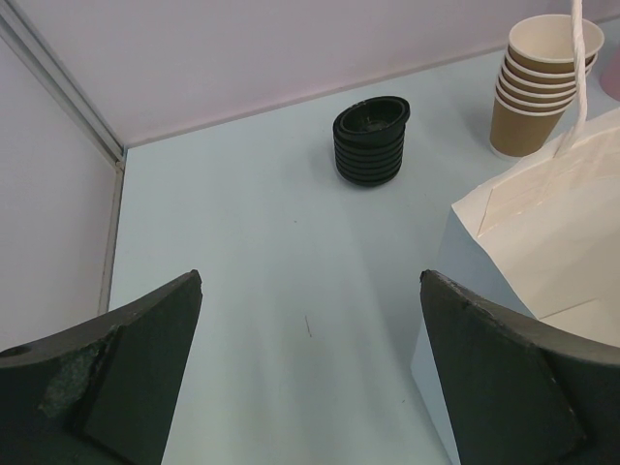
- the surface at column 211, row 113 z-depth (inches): 25.9
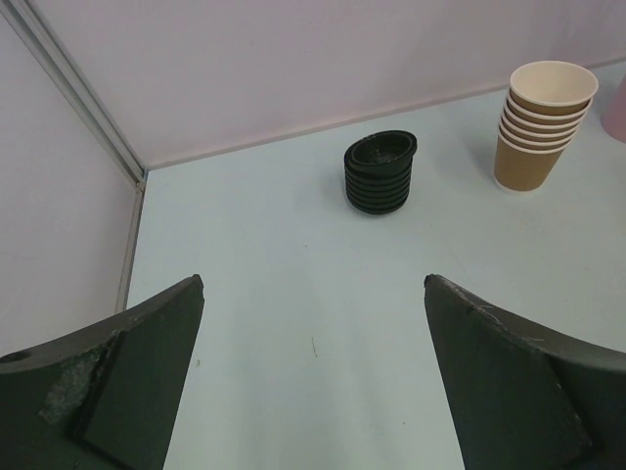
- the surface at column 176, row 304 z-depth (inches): 4.7
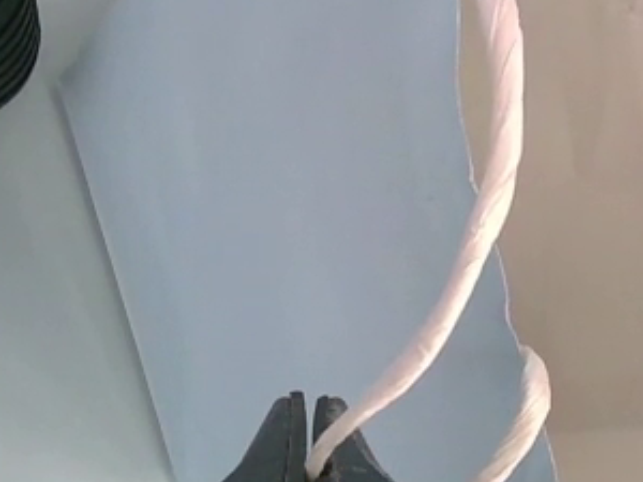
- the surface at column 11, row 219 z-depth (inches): 15.8
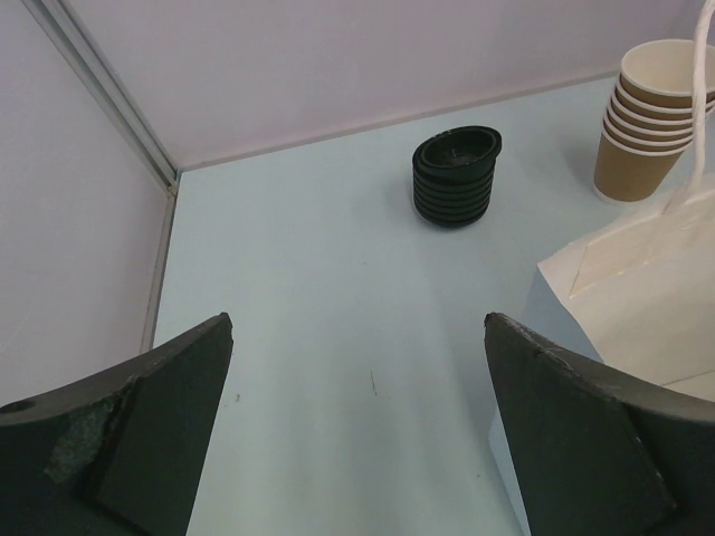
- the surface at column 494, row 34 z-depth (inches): 23.2
